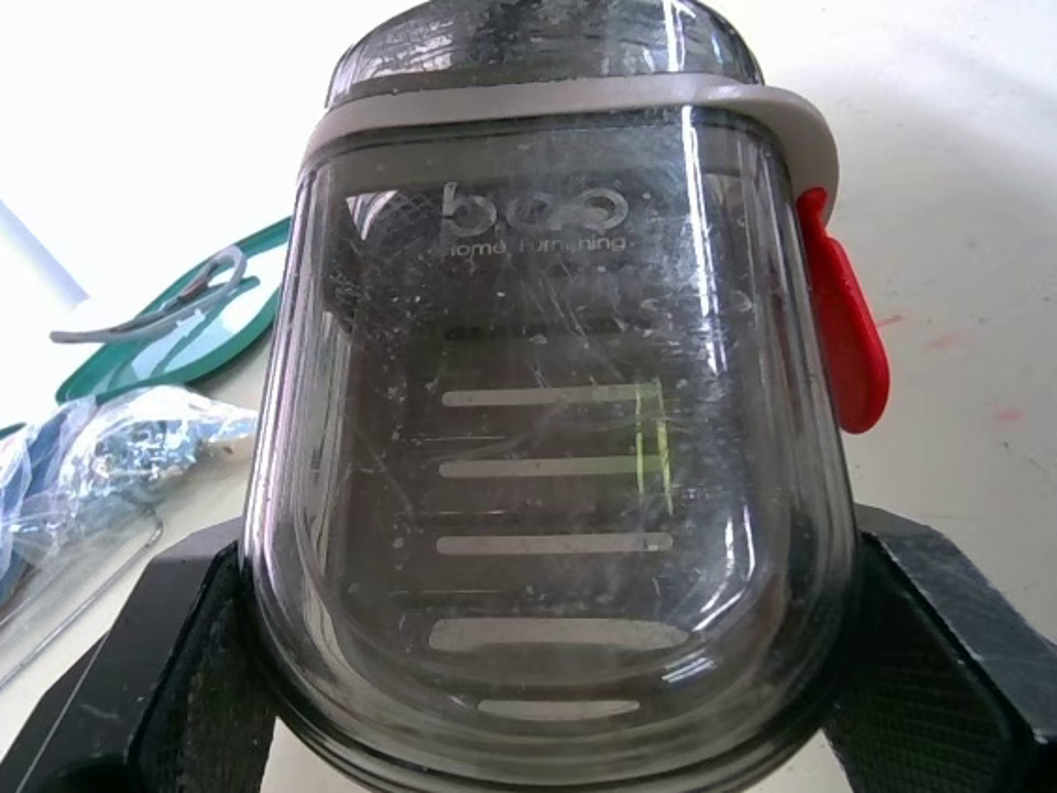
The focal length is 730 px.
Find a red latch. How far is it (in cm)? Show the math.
Location: (846, 329)
Edge pixels: (819, 189), (870, 427)
Size in the image = √((870 - 819)² + (427 - 189)²) = 243 px
Actual size ≈ 3.1 cm
Depth = focal length · actual size / size in the image = 730 · 3.1 / 243 = 9.3 cm
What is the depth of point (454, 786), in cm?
6.9
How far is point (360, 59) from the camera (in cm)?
10.1
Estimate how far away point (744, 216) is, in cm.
8.3
